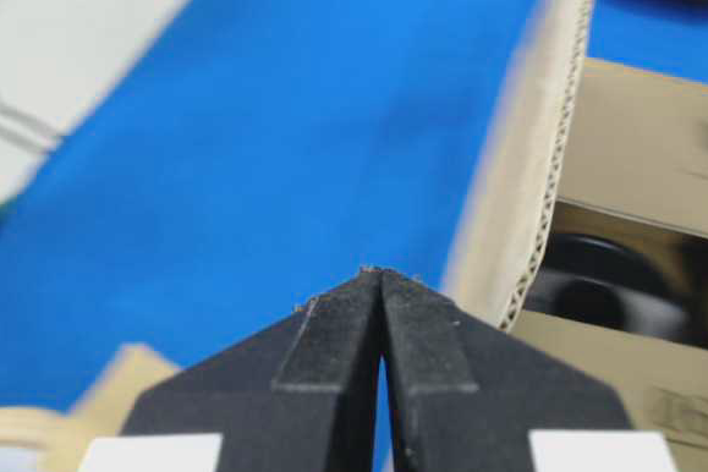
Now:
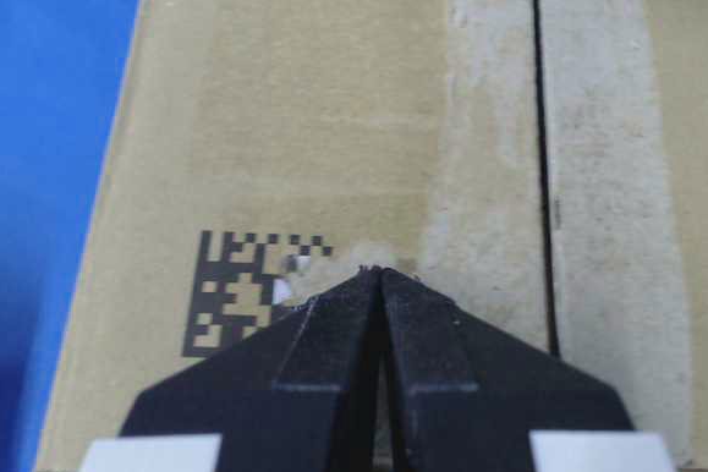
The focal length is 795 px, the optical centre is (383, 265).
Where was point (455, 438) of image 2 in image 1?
on the gripper
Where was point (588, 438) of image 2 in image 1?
on the gripper
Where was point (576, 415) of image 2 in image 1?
on the gripper
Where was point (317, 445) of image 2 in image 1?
on the gripper
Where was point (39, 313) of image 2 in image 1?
hidden
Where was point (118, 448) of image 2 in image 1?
on the gripper
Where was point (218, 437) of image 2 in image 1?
on the gripper
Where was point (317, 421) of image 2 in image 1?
on the gripper
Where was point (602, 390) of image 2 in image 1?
on the gripper
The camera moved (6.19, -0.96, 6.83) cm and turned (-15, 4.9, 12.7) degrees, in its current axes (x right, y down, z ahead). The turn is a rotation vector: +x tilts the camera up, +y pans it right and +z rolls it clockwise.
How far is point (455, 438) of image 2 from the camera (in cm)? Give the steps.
In image 1: it moves with the camera, so can't triangulate
Depth by eye ≈ 8.5 cm
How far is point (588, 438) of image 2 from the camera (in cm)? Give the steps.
In image 1: it moves with the camera, so can't triangulate
Depth by eye ≈ 8.4 cm
